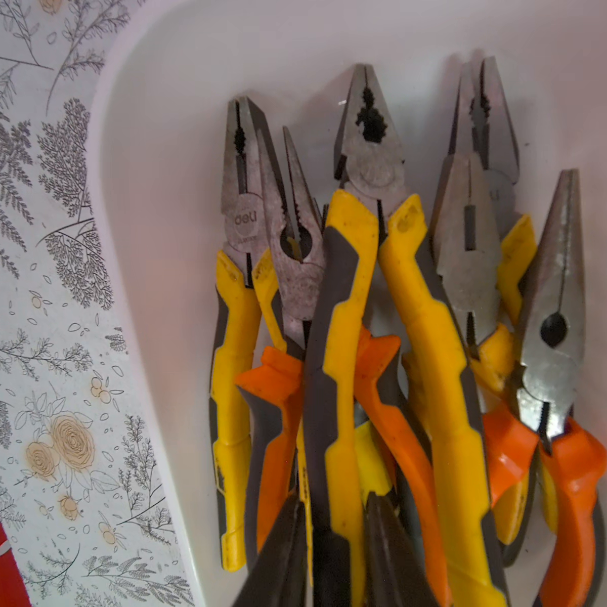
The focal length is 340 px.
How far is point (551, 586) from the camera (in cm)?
13.2
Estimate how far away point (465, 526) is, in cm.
9.2
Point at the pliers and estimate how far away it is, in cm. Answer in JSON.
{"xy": [375, 216], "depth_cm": 10.7}
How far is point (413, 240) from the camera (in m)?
0.107
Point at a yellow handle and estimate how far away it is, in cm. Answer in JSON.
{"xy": [236, 330], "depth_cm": 13.5}
